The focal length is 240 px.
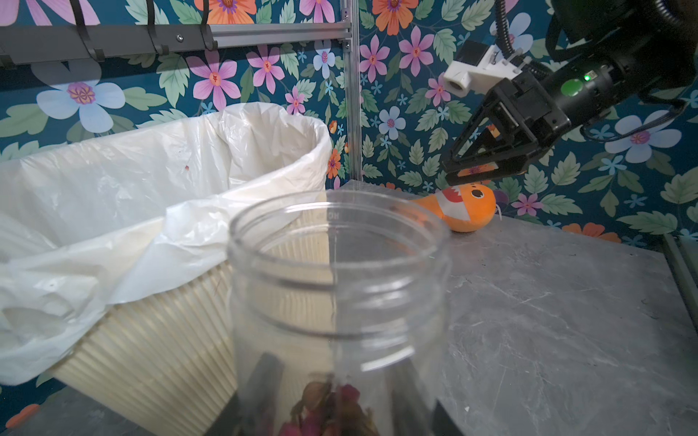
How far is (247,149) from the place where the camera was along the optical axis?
323 millimetres

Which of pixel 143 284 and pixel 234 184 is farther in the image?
pixel 234 184

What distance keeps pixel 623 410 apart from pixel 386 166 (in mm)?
667

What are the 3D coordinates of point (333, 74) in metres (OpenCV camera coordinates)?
(-0.012, -0.374, 0.670)

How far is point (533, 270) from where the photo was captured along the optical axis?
0.469m

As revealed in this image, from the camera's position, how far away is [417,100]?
659mm

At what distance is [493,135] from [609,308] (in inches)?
15.38

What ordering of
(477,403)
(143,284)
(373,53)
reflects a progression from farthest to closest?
(373,53), (477,403), (143,284)

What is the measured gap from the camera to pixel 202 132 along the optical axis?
312 mm

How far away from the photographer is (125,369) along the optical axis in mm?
154

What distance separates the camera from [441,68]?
59.3 centimetres

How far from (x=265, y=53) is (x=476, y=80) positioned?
0.425 m

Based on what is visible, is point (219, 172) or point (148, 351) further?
point (219, 172)

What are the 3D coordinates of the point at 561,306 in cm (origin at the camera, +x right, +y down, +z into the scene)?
(37.3, 13.6, 40.4)

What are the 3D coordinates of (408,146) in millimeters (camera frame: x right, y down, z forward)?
(214, -207, 733)

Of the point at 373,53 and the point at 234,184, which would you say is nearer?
the point at 234,184

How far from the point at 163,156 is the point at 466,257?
0.551 metres

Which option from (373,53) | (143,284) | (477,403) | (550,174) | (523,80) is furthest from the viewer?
(373,53)

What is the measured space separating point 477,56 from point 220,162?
1.082 feet

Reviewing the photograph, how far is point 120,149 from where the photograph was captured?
27.3 centimetres

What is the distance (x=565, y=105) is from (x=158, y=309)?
1.174 feet

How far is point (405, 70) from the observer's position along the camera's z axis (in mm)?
641

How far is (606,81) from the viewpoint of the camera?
21.2cm
